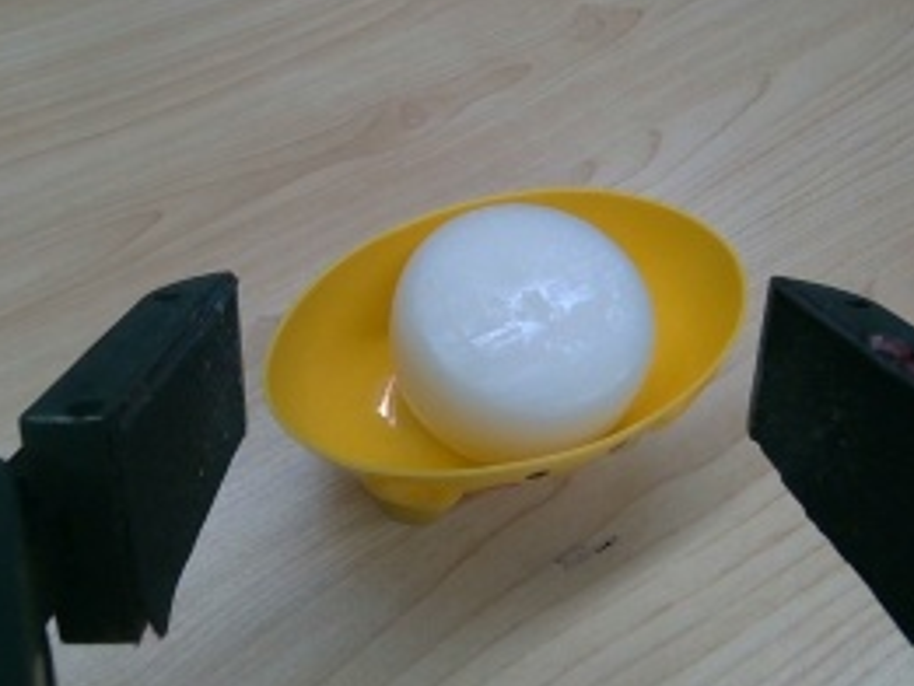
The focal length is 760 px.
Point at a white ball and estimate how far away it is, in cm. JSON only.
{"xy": [523, 323], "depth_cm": 17.9}
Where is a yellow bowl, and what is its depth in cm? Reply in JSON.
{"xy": [688, 271], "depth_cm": 21.1}
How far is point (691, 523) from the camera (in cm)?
22.0
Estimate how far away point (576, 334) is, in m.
0.178
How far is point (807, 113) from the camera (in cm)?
31.4
